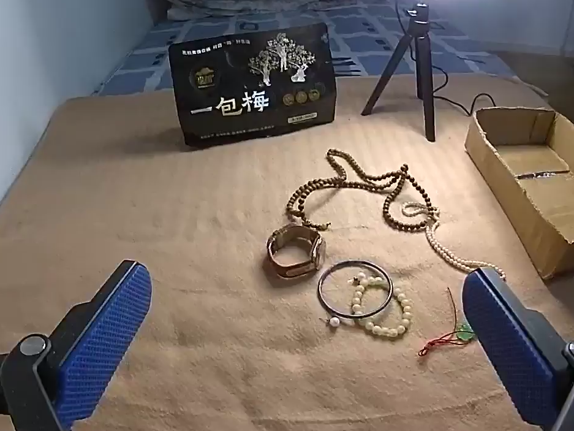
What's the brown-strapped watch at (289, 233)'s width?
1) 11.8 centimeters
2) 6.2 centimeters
2)
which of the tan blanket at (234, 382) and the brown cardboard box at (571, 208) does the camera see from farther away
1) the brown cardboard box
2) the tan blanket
1)
